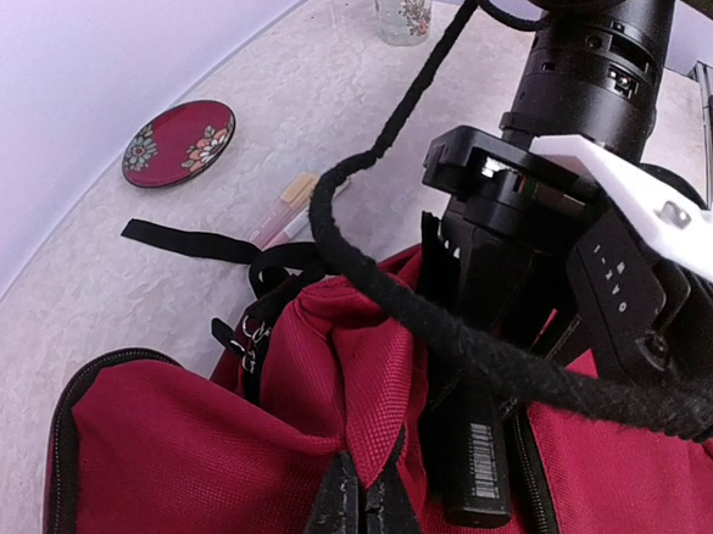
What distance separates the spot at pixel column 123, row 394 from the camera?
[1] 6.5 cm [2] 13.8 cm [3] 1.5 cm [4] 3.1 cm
2
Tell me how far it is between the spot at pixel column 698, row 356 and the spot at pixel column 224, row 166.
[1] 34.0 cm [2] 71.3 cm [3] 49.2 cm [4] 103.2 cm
3
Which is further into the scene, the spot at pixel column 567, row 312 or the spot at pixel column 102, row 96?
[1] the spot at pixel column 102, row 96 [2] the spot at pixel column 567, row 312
1
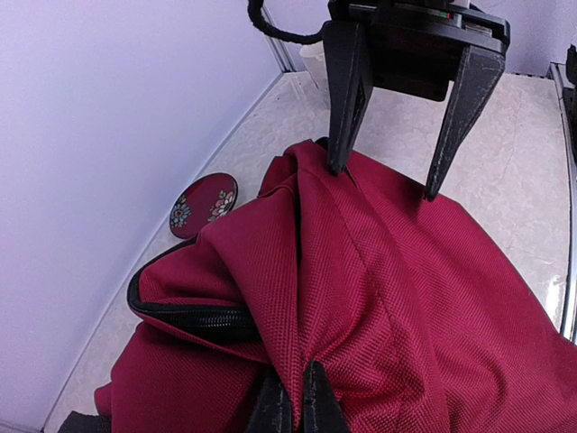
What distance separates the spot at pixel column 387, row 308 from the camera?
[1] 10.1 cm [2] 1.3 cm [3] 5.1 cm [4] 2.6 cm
1
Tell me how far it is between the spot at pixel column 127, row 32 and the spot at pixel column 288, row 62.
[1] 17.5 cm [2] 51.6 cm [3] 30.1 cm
2
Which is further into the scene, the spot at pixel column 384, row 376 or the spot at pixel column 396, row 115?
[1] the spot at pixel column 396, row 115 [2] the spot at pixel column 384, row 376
1
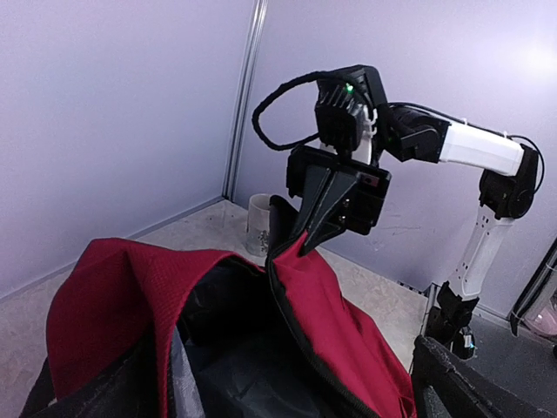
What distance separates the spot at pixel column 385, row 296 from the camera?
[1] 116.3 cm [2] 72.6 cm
2
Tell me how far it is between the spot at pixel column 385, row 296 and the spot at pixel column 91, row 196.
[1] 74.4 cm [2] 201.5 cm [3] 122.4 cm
1
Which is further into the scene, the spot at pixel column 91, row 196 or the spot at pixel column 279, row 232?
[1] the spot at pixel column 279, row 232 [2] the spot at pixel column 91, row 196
2
